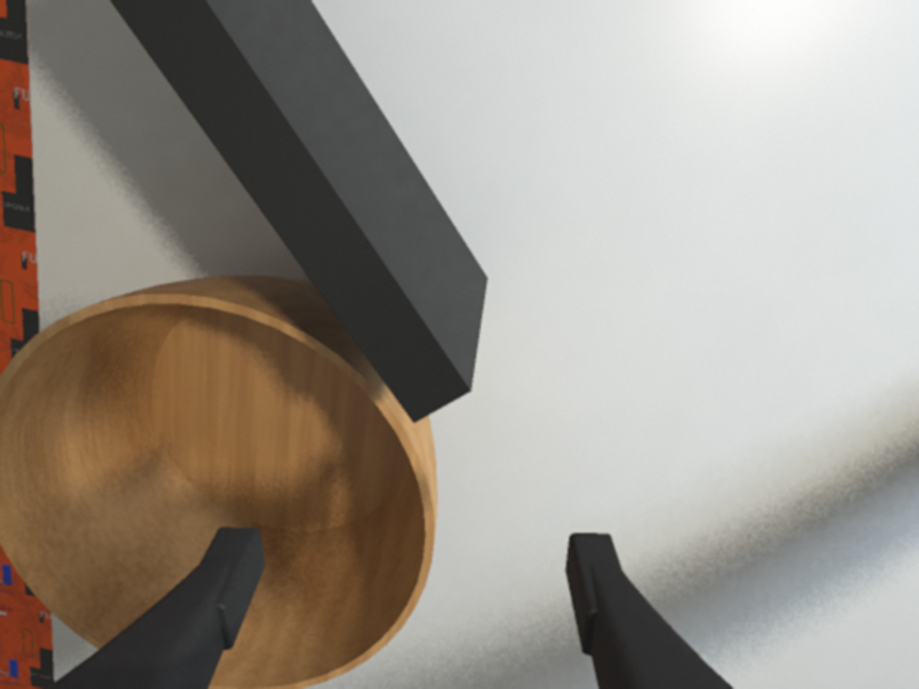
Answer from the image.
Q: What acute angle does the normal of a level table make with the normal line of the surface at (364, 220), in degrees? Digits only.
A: 89
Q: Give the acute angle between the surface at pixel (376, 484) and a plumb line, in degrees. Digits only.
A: 90
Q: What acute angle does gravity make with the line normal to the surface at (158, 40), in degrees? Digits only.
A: 0
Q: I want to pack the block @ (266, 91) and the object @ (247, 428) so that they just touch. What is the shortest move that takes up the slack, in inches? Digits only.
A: 0.9
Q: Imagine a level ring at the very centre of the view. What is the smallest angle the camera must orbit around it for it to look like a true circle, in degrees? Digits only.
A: 20
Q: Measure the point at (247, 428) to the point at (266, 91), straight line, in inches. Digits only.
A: 9.9
